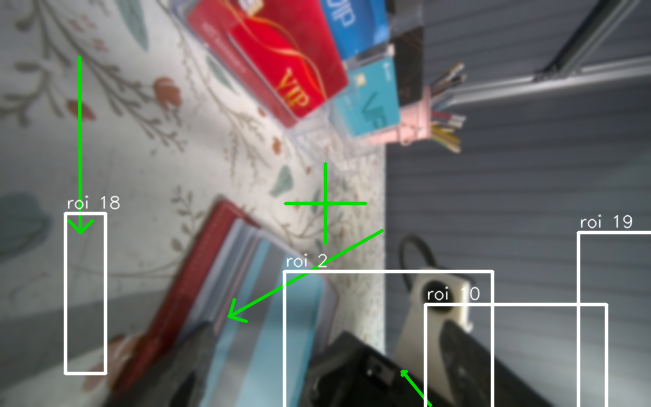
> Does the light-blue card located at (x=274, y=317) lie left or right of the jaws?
Left.
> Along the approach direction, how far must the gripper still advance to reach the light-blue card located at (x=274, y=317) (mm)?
About 21 mm.
